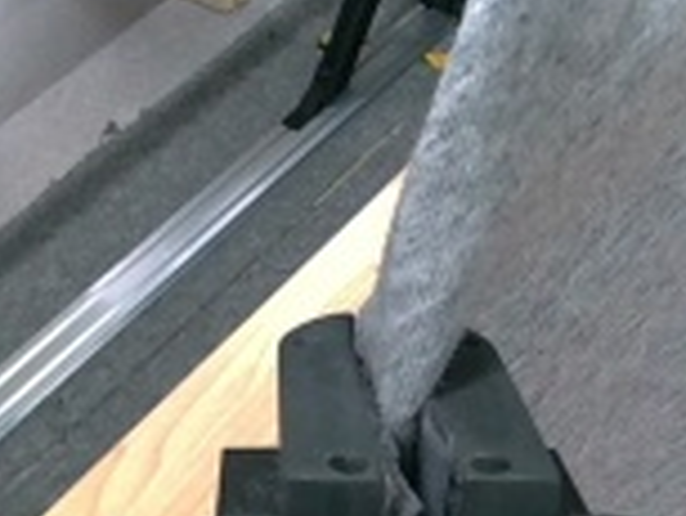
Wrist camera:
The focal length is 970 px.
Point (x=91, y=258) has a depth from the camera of 53in.
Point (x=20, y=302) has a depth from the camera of 51in.
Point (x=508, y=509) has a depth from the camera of 3in.
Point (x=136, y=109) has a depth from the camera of 61in.
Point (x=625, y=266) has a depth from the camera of 6in.
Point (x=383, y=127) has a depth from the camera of 58in.
